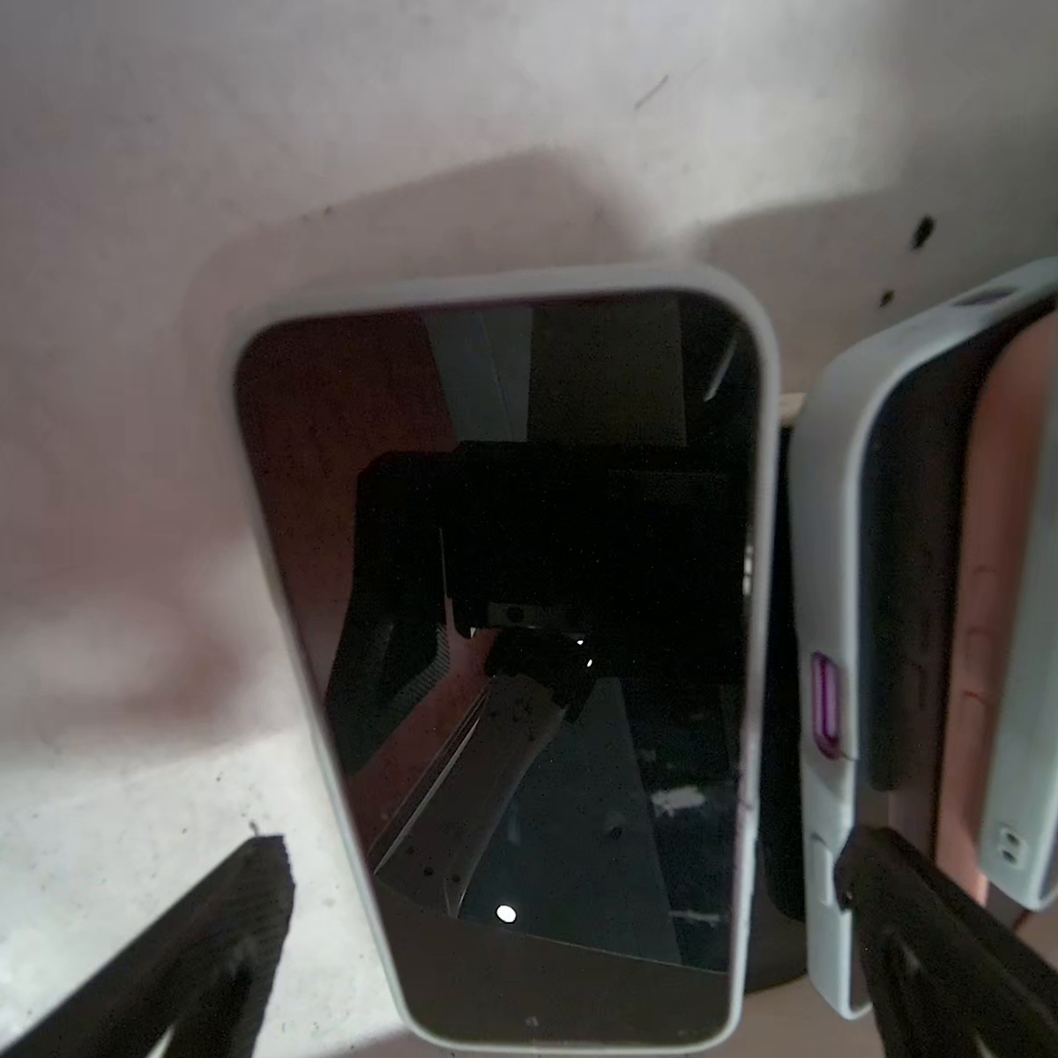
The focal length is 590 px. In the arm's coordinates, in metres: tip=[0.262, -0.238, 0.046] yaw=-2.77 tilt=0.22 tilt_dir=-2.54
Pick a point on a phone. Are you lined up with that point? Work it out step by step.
Phone: at (885, 416)
Going straight down, the gripper lands at: (538, 721)
Offset right in the image ≈ 0.044 m
Offset up in the image ≈ 0.064 m
Image right, in the arm's axes = (cos(yaw), sin(yaw)) = (cos(-2.77), sin(-2.77)) = (-0.932, -0.363)
Image up, in the arm's axes = (-sin(yaw), cos(yaw)) = (0.363, -0.932)
Move = offset right × image right + offset up × image up = 0.044 × (-0.932, -0.363) + 0.064 × (0.363, -0.932) = (-0.018, -0.076) m
New position = tip + move = (0.262, -0.238) + (-0.018, -0.076) = (0.244, -0.314) m
Length of the move = √((-0.018)² + (-0.076)²) = 0.078 m
Lined up (within 0.02 m)? 0.078 ≥ 0.02, so no
